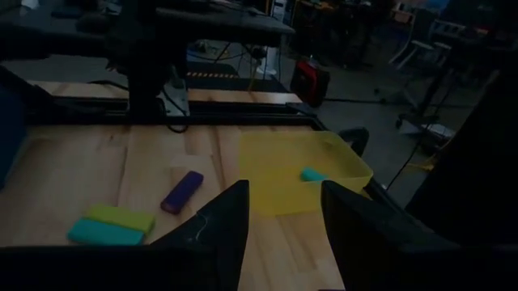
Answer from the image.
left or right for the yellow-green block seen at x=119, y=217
left
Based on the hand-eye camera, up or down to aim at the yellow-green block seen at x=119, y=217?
down
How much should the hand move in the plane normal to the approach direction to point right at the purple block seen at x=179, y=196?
left 4.8 inches, then down 5.1 inches
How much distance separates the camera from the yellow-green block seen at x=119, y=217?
approx. 12.1 inches
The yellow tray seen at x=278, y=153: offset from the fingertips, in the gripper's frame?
right 0.7 inches, then down 4.6 inches, then forward 13.1 inches
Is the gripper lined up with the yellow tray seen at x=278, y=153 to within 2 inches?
nope
